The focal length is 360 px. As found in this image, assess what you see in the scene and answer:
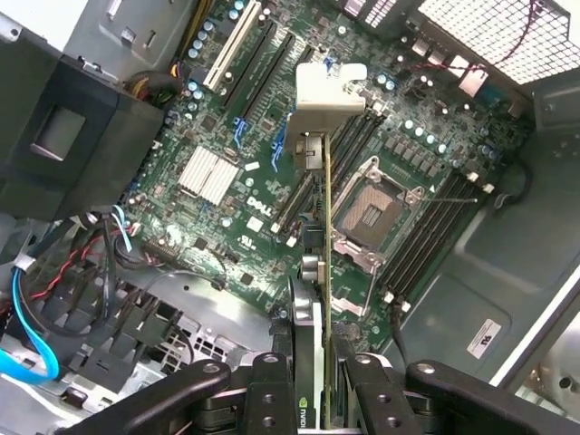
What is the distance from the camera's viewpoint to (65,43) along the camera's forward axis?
189mm

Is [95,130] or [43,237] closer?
[95,130]

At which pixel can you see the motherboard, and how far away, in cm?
(208, 172), 33.8 cm

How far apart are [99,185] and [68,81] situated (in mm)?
86

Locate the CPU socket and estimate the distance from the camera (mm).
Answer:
[367, 205], 358 mm

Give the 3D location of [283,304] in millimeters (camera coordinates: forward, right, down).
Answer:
(373, -6, 86)

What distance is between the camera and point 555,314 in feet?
0.740

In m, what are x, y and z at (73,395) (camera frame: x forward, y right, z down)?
(0.286, -0.174, 0.141)

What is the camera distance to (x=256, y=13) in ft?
1.026

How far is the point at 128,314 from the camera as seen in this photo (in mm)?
290

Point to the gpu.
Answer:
(318, 227)

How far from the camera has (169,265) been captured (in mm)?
360

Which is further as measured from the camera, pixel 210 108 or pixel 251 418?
pixel 210 108

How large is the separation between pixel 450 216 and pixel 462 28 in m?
0.171

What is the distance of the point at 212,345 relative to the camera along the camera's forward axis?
0.381 meters

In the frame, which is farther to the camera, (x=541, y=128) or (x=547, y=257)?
(x=541, y=128)

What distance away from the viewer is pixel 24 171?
206mm

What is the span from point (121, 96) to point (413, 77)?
0.847ft

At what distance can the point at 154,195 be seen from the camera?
348 millimetres

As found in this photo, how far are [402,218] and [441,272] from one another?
0.227 ft
